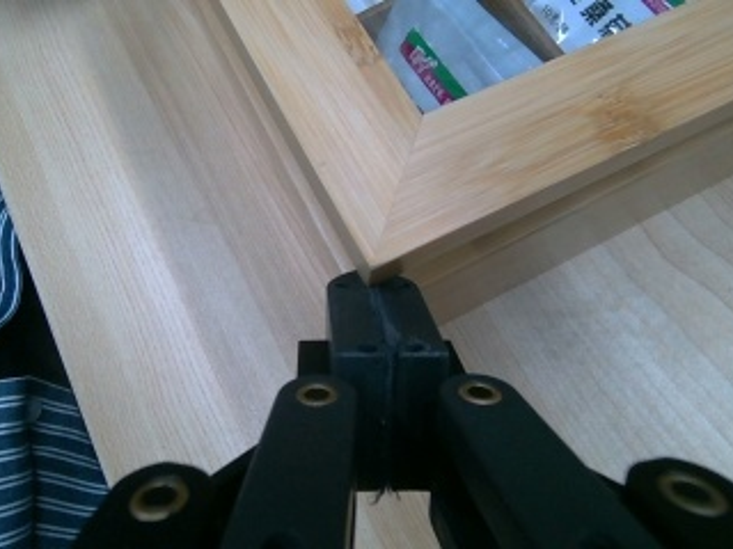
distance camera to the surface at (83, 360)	195 millimetres
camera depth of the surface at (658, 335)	190 millimetres
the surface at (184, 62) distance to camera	232 millimetres
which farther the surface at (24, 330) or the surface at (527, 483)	the surface at (24, 330)
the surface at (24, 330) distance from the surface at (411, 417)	218 millimetres
